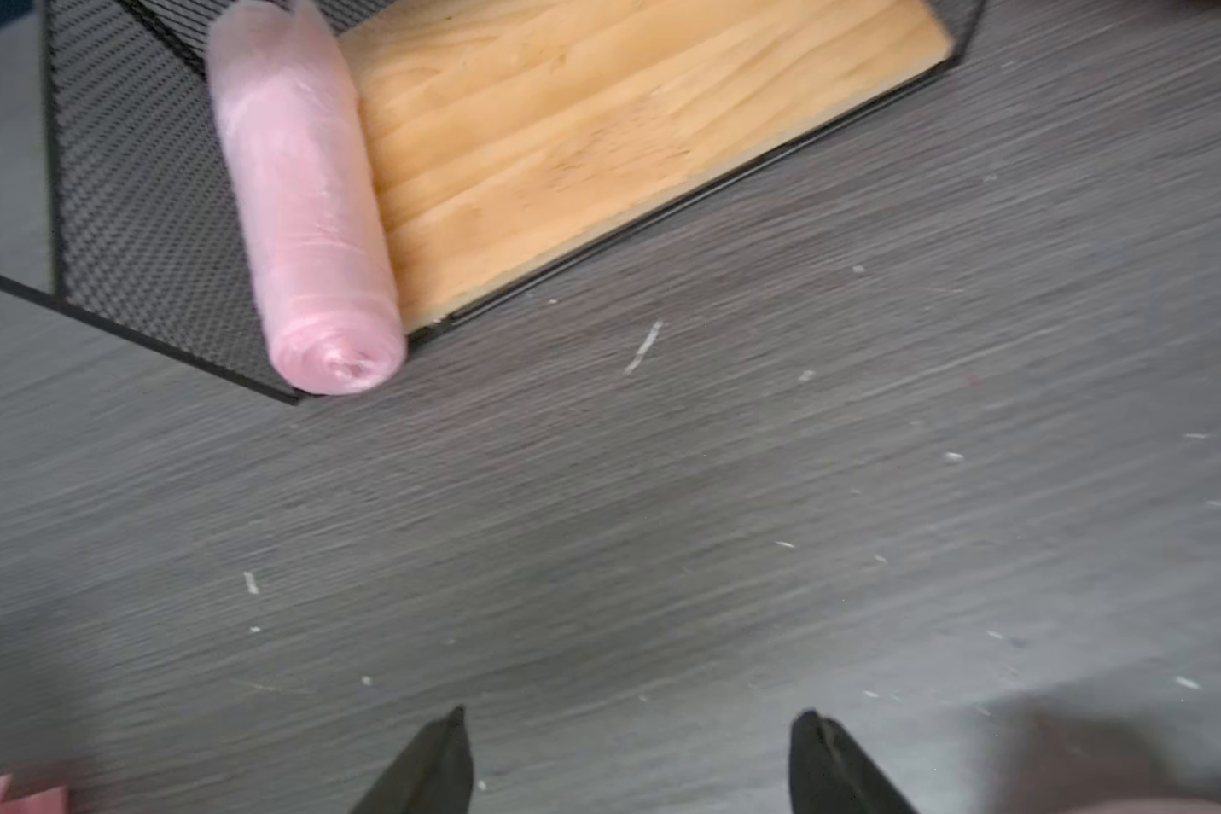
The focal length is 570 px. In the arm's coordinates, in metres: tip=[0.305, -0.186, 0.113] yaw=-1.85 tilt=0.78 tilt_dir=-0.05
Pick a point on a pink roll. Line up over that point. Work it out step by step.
Pink roll: at (281, 82)
Going straight down, the gripper lands at: (685, 681)
Offset right in the picture ~ -0.131 m
Offset up in the picture ~ 0.193 m
Picture right, in the arm's axes = (cos(yaw), sin(yaw)) = (cos(-1.85), sin(-1.85)) = (-0.276, -0.961)
Picture up, in the arm's axes = (-sin(yaw), cos(yaw)) = (0.961, -0.276)
Move = offset right * picture right + offset up * picture up = -0.131 * (-0.276, -0.961) + 0.193 * (0.961, -0.276) = (0.222, 0.073) m
New position = tip + move = (0.305, -0.186) + (0.222, 0.073) = (0.527, -0.113) m
Length of the move = sqrt(0.222**2 + 0.073**2) = 0.234 m
Lined up to begin with (within 0.02 m)? 0.234 >= 0.02, so no
